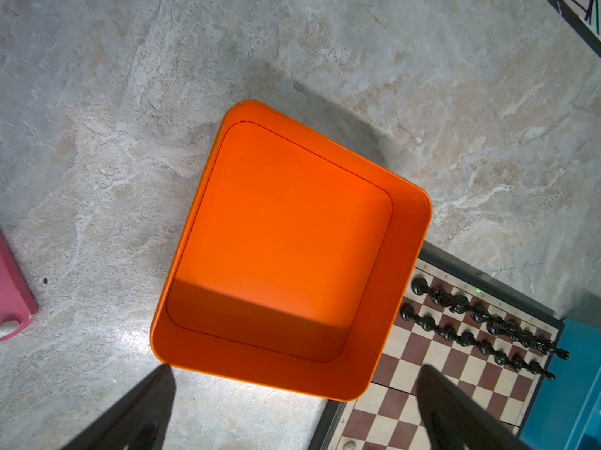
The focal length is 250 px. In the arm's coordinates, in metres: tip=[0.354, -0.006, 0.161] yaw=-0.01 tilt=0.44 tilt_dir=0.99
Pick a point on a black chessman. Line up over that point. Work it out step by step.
Black chessman: pixel (504, 327)
Where the gripper would land: (253, 273)
Error right in the image ≈ 0.256 m
Error up in the image ≈ -0.060 m
Image right, in the arm's axes = (cos(yaw), sin(yaw)) = (cos(-0.01), sin(-0.01)) = (1.000, -0.010)
Image up, in the arm's axes = (-sin(yaw), cos(yaw)) = (0.010, 1.000)
Move = error right * image right + error up * image up = 0.256 * (1.000, -0.010) + (-0.060) * (0.010, 1.000) = (0.255, -0.063) m
Goal = tip + move = (0.354, -0.006) + (0.255, -0.063) = (0.609, -0.069) m
Length of the move = sqrt(0.255^2 + (-0.063)^2) = 0.263 m
Already lined up (within 0.02 m)? 0.263 >= 0.02, so no
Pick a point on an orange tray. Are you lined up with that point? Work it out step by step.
Orange tray: pixel (304, 233)
Where the gripper would land: (253, 273)
Error right in the image ≈ 0.050 m
Error up in the image ≈ 0.033 m
Image right, in the arm's axes = (cos(yaw), sin(yaw)) = (cos(-0.01), sin(-0.01)) = (1.000, -0.010)
Image up, in the arm's axes = (-sin(yaw), cos(yaw)) = (0.010, 1.000)
Move = error right * image right + error up * image up = 0.050 * (1.000, -0.010) + 0.033 * (0.010, 1.000) = (0.050, 0.033) m
Goal = tip + move = (0.354, -0.006) + (0.050, 0.033) = (0.404, 0.027) m
Length of the move = sqrt(0.050^2 + 0.033^2) = 0.060 m
Lined up (within 0.02 m)? 0.060 >= 0.02, so no
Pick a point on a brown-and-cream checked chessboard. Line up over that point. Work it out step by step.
Brown-and-cream checked chessboard: pixel (381, 422)
Where the gripper would land: (253, 273)
Error right in the image ≈ 0.138 m
Error up in the image ≈ -0.167 m
Image right, in the arm's axes = (cos(yaw), sin(yaw)) = (cos(-0.01), sin(-0.01)) = (1.000, -0.010)
Image up, in the arm's axes = (-sin(yaw), cos(yaw)) = (0.010, 1.000)
Move = error right * image right + error up * image up = 0.138 * (1.000, -0.010) + (-0.167) * (0.010, 1.000) = (0.136, -0.168) m
Goal = tip + move = (0.354, -0.006) + (0.136, -0.168) = (0.490, -0.174) m
Length of the move = sqrt(0.136^2 + (-0.168)^2) = 0.216 m
Already lined up (within 0.02 m)? 0.216 >= 0.02, so no
